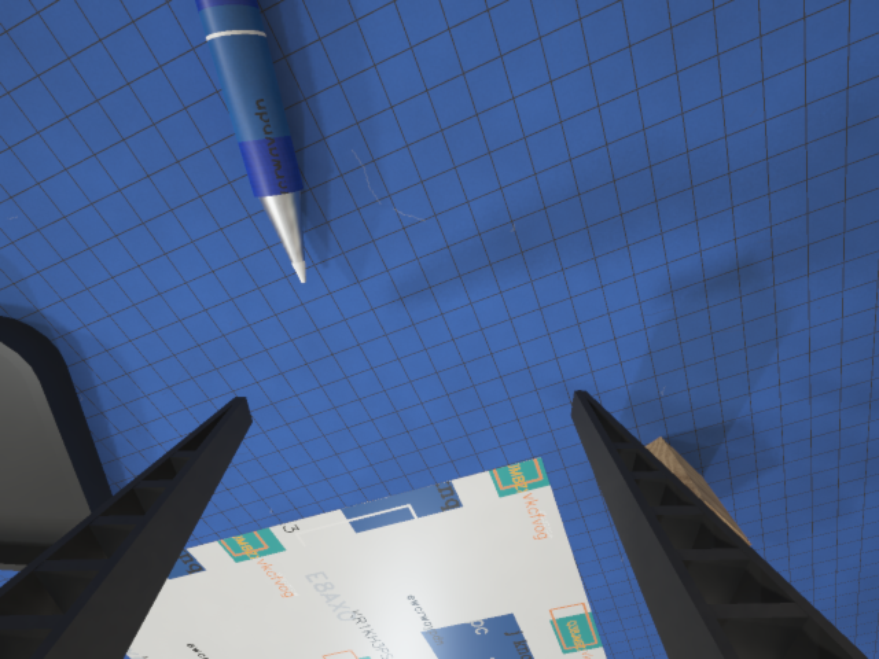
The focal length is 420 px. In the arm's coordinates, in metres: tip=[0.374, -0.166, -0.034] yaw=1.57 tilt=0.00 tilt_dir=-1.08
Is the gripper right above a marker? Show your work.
Marker: pixel (257, 116)
Going straight down, the gripper lands at: (418, 331)
Offset right in the image: about -0.043 m
Offset up in the image: about 0.079 m
Image right, in the arm's axes = (cos(yaw), sin(yaw)) = (cos(1.57), sin(1.57)) = (0.001, 1.000)
Image up, in the arm's axes = (-sin(yaw), cos(yaw)) = (-1.000, 0.001)
Move = offset right * image right + offset up * image up = -0.043 * (0.001, 1.000) + 0.079 * (-1.000, 0.001) = (-0.079, -0.043) m
New position = tip + move = (0.374, -0.166) + (-0.079, -0.043) = (0.295, -0.209) m
Length of the move = sqrt((-0.079)^2 + (-0.043)^2) = 0.090 m
Lined up (within 0.02 m)? 0.090 >= 0.02, so no
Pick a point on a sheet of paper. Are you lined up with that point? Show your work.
Sheet of paper: pixel (387, 582)
Going straight down, the gripper lands at: (418, 331)
Offset right in the image: about -0.026 m
Offset up in the image: about -0.162 m
Image right, in the arm's axes = (cos(yaw), sin(yaw)) = (cos(1.57), sin(1.57)) = (0.001, 1.000)
Image up, in the arm's axes = (-sin(yaw), cos(yaw)) = (-1.000, 0.001)
Move = offset right * image right + offset up * image up = -0.026 * (0.001, 1.000) + (-0.162) * (-1.000, 0.001) = (0.162, -0.026) m
New position = tip + move = (0.374, -0.166) + (0.162, -0.026) = (0.536, -0.192) m
Length of the move = sqrt(0.162^2 + (-0.026)^2) = 0.164 m
Lined up (within 0.02 m)? 0.164 >= 0.02, so no
